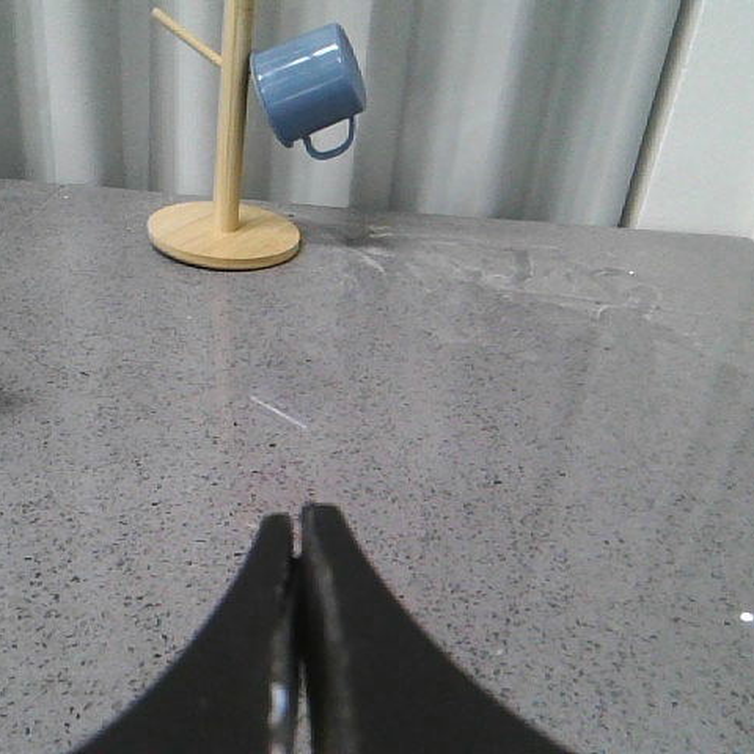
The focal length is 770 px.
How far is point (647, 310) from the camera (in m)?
0.575
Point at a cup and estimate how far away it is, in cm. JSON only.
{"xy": [307, 79], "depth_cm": 53.5}
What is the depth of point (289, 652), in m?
0.081
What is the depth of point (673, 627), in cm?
29.9
